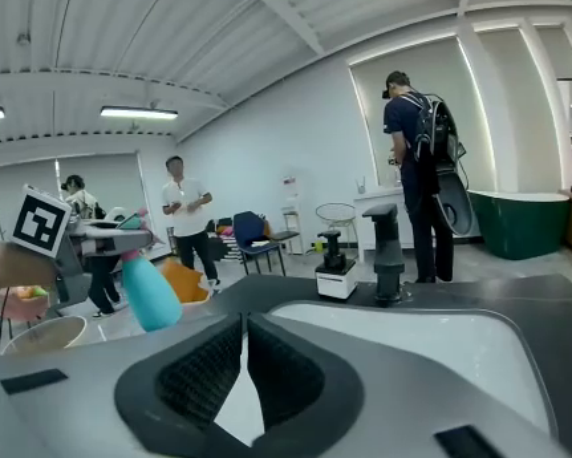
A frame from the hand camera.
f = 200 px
> please estimate depth for the bottle at (150, 294)
0.27 m
> please estimate depth for point (293, 100)
2.76 m
> Does point (133, 124) lie farther from the camera than point (181, 189)?
yes
> Guess how far point (238, 158) is from the lens.
3.50 m
> Which is closer to where the photo was taken from, point (272, 65) or point (68, 294)?
point (68, 294)
> what's the real distance the bottle at (150, 294) to point (181, 189)
1.91 m
> What's the depth to point (349, 165)?
2.71 m
